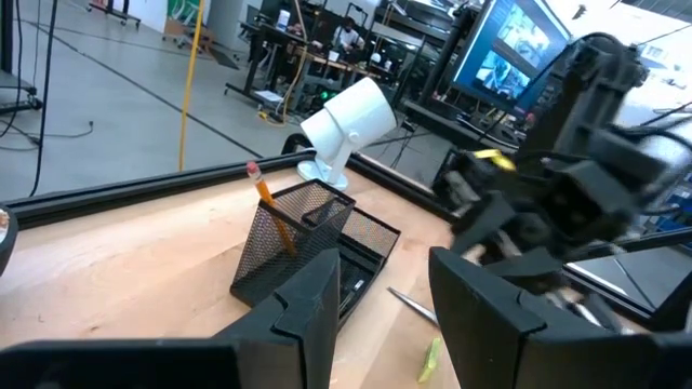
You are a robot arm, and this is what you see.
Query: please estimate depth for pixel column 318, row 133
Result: 0.59 m
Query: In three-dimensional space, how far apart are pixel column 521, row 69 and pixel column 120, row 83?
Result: 3.24 m
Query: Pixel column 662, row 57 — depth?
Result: 3.59 m
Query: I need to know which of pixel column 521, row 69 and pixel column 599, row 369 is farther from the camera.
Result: pixel column 521, row 69
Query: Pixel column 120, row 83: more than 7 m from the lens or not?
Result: no
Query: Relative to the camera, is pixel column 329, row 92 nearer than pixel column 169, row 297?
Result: no
